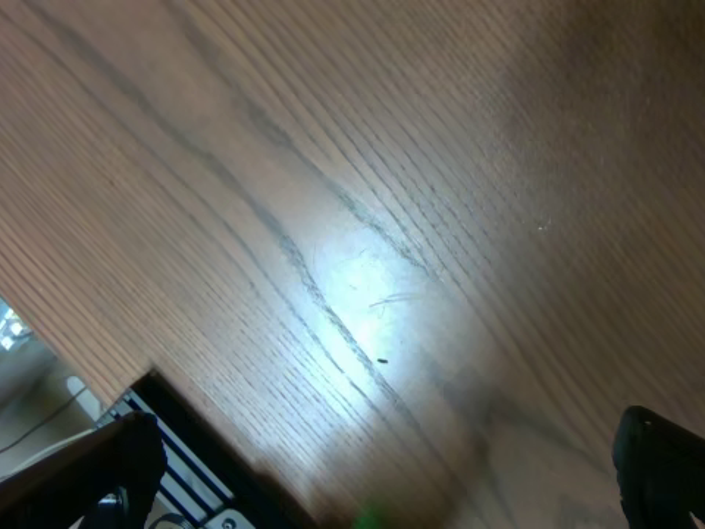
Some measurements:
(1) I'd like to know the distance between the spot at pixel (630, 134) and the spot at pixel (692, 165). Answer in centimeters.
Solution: 3.1cm.
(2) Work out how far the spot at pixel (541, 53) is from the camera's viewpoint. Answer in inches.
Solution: 8.4in.
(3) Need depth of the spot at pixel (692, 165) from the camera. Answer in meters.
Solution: 0.208m.
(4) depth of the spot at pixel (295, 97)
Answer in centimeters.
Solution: 25.4cm.
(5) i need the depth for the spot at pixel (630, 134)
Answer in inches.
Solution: 8.4in.
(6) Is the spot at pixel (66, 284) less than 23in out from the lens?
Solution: Yes.
